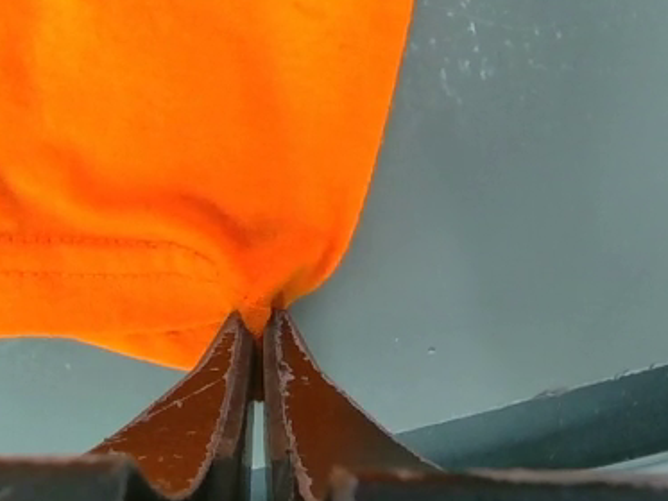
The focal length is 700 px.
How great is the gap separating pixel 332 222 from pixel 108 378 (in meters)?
0.064

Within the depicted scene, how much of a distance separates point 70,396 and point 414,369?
0.079 meters

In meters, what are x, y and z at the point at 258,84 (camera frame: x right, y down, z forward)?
(-0.014, -0.031, 0.129)

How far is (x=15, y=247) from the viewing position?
0.138 metres

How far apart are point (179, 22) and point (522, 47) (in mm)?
63

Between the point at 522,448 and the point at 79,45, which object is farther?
the point at 522,448

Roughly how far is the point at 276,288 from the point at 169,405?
0.053m

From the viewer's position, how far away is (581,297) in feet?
0.501

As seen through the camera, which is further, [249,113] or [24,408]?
[24,408]

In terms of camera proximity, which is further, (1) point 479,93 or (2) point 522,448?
(2) point 522,448

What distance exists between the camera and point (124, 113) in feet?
0.426

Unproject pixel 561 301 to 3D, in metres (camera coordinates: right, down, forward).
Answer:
(0.048, 0.011, 0.153)

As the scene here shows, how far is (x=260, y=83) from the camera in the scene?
0.424ft

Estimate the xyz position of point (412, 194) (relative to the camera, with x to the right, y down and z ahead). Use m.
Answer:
(0.016, -0.011, 0.143)

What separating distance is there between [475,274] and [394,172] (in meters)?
0.028

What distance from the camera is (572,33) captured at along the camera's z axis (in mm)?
132

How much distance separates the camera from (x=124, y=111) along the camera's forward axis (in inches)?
5.11

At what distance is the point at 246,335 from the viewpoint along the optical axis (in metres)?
0.126

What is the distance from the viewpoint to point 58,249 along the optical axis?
139 mm

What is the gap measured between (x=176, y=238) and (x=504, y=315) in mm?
71

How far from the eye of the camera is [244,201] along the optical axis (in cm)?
13.7
